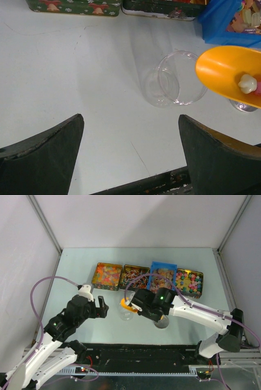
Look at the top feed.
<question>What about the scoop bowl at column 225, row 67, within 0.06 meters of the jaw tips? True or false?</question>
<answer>false</answer>
